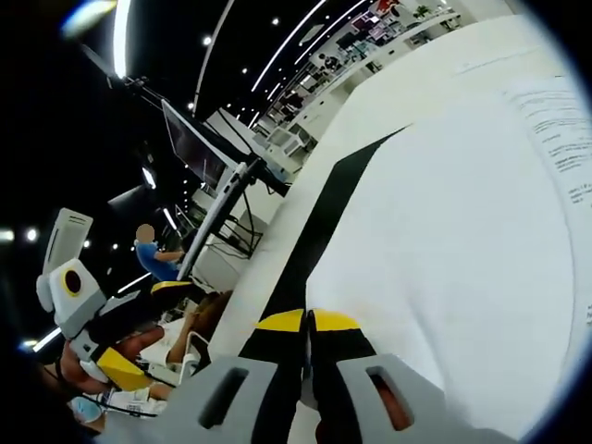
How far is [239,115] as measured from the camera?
15.257ft

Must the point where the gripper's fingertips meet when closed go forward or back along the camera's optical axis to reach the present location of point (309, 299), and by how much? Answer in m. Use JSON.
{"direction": "forward", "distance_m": 0.058}

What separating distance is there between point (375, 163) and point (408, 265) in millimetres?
164

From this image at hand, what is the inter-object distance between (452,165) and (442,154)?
2.3cm

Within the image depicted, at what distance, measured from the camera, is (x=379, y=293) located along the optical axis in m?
0.12

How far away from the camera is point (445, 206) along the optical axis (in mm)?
115

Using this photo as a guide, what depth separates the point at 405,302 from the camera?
102 millimetres

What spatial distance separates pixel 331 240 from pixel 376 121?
0.27 metres

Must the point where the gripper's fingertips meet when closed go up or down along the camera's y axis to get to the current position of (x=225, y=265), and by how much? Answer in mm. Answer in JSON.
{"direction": "down", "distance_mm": 241}

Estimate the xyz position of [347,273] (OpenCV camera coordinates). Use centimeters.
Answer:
(3.8, 4.1, 16.5)

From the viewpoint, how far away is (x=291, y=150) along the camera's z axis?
3025mm

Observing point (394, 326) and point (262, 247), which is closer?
point (394, 326)

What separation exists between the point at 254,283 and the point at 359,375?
29.1 centimetres

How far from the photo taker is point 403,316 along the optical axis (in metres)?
0.10

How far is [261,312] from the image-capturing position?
9.63 inches

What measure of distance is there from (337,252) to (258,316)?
0.14 metres

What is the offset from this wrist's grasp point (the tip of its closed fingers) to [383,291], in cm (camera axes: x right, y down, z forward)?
(5.1, -1.7, -0.3)

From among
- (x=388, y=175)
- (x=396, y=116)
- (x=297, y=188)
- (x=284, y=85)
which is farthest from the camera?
(x=284, y=85)

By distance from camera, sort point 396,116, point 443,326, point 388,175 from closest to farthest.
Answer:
point 443,326 < point 388,175 < point 396,116

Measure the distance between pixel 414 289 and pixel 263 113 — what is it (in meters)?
5.80

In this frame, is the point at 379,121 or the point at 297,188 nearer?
the point at 379,121

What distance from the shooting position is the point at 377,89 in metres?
0.46

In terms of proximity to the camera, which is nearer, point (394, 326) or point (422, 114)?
point (394, 326)

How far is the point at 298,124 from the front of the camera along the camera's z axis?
2.61 meters

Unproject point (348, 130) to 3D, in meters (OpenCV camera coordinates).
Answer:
(0.107, -0.228, 0.421)

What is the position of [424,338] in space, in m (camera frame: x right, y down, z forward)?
(0.065, 0.060, 0.078)

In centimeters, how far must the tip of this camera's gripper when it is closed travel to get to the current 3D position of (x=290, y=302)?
8.5
